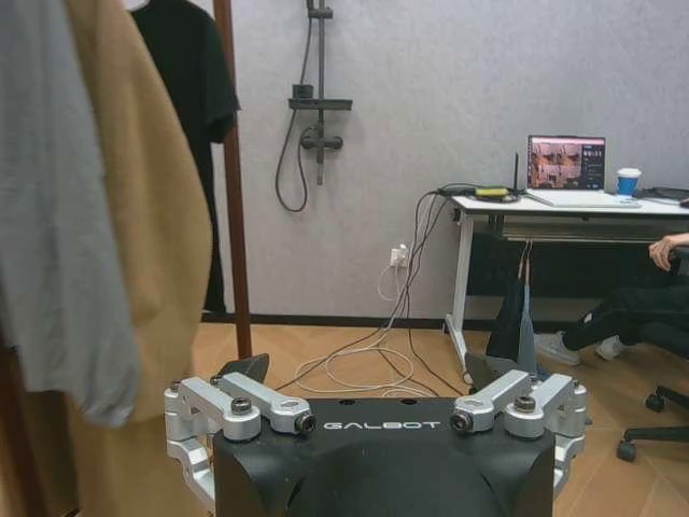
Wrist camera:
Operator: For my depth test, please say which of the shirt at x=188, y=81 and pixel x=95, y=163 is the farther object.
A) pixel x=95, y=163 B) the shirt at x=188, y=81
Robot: B
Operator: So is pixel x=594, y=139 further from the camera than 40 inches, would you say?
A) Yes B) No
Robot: A
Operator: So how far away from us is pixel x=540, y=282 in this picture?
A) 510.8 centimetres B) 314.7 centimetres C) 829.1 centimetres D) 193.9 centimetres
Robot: D
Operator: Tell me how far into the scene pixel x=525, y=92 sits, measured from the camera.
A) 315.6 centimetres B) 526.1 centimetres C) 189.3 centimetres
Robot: C
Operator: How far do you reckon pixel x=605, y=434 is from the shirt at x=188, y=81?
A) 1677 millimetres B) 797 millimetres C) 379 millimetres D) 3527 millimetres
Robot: A
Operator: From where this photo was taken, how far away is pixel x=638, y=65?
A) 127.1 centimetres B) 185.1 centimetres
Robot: B
